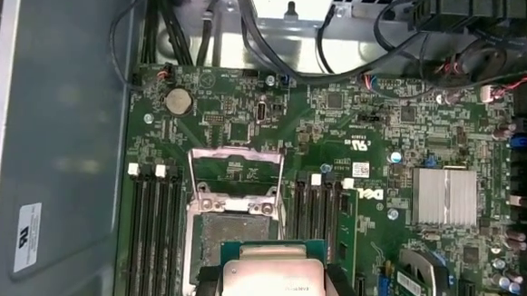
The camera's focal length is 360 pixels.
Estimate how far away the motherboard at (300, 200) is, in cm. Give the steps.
Actual span ≈ 30.0 cm
Opposite edges: (122, 188), (509, 216)
Span in the image = √((509 − 122)² + (216 − 188)²) = 388 px
Distance = focal length × actual span ÷ span in the image = 360 × 30.0 ÷ 388 = 27.8 cm
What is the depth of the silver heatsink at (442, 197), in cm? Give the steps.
Actual span ≈ 4.6 cm
Opposite edges: (413, 197), (476, 197)
Span in the image = 476 − 413 = 63 px
Distance = focal length × actual span ÷ span in the image = 360 × 4.6 ÷ 63 = 26.3 cm
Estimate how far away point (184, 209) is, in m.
0.277
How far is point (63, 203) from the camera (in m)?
0.201
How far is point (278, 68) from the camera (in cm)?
25.4
